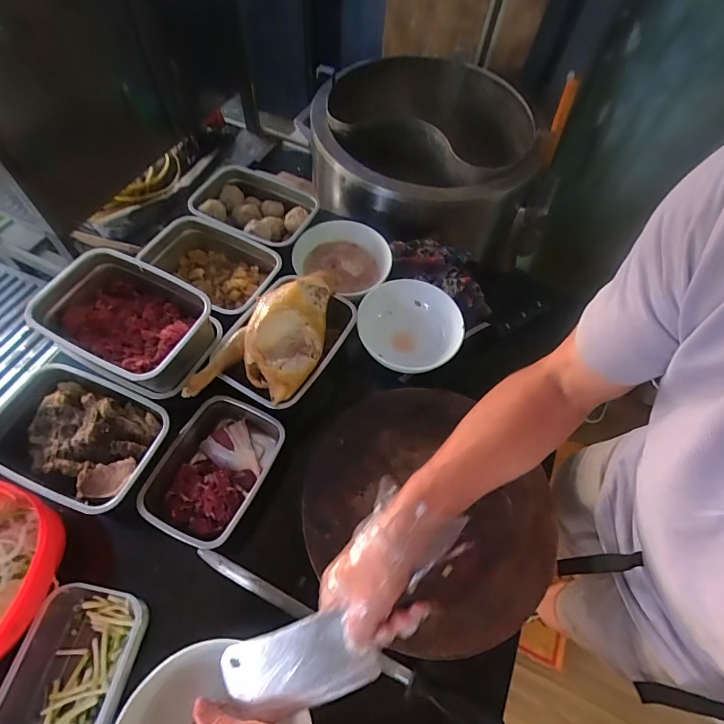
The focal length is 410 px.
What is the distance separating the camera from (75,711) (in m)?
0.441

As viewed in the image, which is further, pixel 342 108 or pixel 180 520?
pixel 342 108

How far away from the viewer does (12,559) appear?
48.1 cm

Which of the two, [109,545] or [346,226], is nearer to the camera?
[109,545]

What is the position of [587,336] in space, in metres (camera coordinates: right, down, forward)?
(0.185, -0.021, 0.342)

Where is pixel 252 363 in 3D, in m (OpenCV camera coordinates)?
(-0.146, 0.001, 0.551)

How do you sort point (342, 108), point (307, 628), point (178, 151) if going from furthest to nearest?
point (178, 151)
point (342, 108)
point (307, 628)

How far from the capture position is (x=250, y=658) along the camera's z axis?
0.412m

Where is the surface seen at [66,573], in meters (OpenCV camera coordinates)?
(-0.351, 0.251, 0.486)

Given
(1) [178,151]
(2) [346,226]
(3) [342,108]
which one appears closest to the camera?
(2) [346,226]

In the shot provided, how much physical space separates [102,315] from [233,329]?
179 mm

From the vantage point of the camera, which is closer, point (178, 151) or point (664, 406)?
point (664, 406)

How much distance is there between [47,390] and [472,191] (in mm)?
766

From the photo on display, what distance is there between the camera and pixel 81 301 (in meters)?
0.592

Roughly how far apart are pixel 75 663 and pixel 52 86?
1522 mm

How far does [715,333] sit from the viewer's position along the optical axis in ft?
0.776

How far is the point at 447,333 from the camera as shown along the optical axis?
67.2cm

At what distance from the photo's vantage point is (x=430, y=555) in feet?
1.212

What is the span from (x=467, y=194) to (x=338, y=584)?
69.9 cm

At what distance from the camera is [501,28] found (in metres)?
1.224

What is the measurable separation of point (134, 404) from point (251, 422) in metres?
0.157

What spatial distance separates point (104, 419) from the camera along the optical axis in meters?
0.533

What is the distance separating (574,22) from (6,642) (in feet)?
5.096
